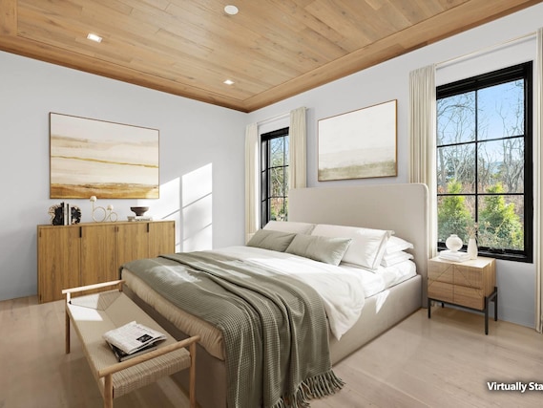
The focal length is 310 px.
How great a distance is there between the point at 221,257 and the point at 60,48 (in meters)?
2.83

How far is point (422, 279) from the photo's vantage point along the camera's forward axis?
307 centimetres

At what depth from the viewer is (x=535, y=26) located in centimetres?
248

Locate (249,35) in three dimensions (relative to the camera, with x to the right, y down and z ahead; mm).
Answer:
(-215, -1661, 3049)

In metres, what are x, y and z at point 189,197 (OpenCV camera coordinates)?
(-1.30, -0.11, 4.91)

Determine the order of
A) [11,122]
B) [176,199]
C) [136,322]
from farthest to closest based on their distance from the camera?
[176,199] → [11,122] → [136,322]

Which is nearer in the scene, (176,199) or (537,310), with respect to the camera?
(537,310)

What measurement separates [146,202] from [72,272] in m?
1.32

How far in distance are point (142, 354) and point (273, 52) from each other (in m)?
3.10

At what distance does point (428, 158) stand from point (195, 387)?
2849mm

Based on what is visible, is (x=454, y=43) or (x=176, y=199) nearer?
(x=454, y=43)

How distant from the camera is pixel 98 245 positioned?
3678mm

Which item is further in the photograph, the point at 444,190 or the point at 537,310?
the point at 444,190

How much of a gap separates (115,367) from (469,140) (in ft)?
11.1

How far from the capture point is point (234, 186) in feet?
18.0

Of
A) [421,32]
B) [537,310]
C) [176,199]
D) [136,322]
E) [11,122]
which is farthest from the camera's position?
[176,199]

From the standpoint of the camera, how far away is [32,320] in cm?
291

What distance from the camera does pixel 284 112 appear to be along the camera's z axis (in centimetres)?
482

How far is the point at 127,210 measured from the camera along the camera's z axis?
4.30 m

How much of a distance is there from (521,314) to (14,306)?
490cm

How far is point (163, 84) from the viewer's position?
14.4ft

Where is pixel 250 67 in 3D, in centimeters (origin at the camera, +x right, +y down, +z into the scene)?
(-26, -168, 379)

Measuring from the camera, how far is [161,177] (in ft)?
15.1
